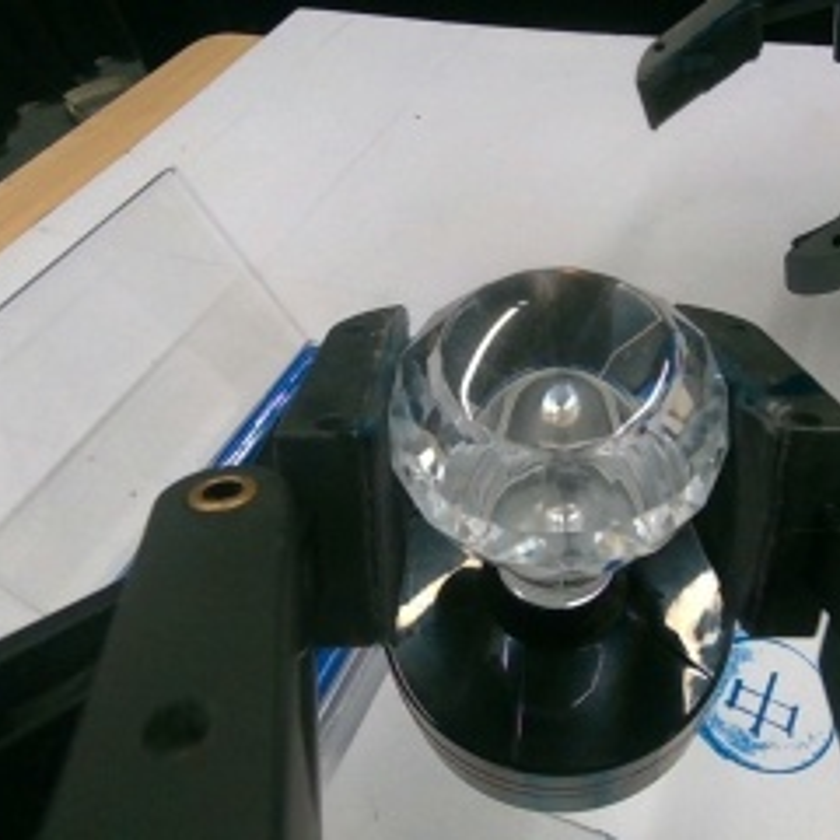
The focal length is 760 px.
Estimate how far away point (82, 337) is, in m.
0.245
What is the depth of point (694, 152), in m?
0.403
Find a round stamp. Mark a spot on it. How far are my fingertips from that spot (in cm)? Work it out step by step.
Where the fingertips would meet: pixel (535, 387), depth ≈ 10.8 cm
Round stamp: pixel (764, 726), depth ≈ 21.1 cm
Ahead = object depth - fingertip depth = 21.1 - 10.8 = 10.3 cm
Right of the fingertips ≈ 6.9 cm
Down from the fingertips ≈ 9.0 cm
Distance = sqrt(ahead^2 + right^2 + down^2) = sqrt(10.3^2 + 6.9^2 + 9.0^2) = 15.3 cm
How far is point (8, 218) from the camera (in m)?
0.452
